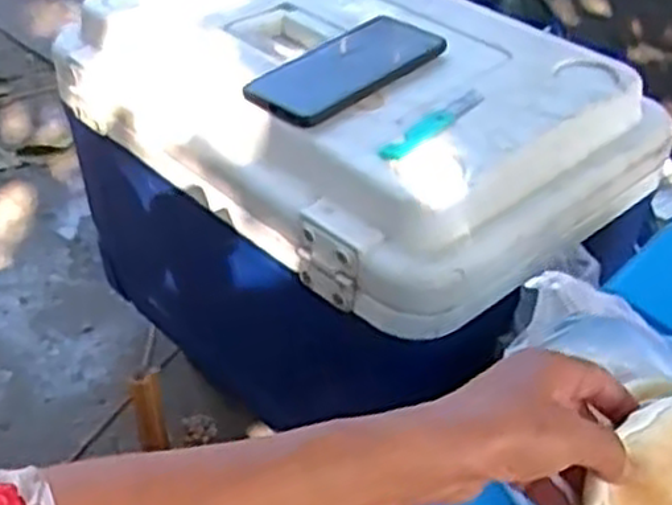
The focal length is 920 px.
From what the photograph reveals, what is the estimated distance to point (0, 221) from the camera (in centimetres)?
137.7

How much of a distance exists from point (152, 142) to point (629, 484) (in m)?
0.469

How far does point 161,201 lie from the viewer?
2.589 feet

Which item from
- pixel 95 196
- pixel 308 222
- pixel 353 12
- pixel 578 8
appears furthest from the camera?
pixel 578 8

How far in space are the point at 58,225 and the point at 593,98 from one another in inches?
36.71

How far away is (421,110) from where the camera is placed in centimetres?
67.4

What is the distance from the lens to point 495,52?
0.723 m

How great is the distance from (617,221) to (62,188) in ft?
3.190

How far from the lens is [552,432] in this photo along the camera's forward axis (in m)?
0.403

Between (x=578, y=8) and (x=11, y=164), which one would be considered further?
(x=578, y=8)

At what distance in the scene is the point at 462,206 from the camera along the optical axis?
60.8 centimetres

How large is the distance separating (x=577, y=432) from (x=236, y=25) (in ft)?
1.628

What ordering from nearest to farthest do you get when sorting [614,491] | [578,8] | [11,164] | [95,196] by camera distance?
[614,491]
[95,196]
[11,164]
[578,8]

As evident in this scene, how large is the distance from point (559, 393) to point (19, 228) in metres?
1.094

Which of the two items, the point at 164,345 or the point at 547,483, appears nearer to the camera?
the point at 547,483

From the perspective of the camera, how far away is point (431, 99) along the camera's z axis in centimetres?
68.2

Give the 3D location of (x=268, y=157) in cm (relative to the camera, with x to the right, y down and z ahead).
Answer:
(-4.9, -6.8, 66.3)

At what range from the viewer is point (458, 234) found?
0.611 metres

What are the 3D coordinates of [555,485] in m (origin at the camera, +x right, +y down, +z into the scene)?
(0.109, 0.116, 0.459)

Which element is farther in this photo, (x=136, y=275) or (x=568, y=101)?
(x=136, y=275)

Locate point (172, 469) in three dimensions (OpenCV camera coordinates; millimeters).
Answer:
(-65, 86, 357)

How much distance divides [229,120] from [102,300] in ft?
2.091

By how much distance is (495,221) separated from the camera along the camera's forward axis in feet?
2.061
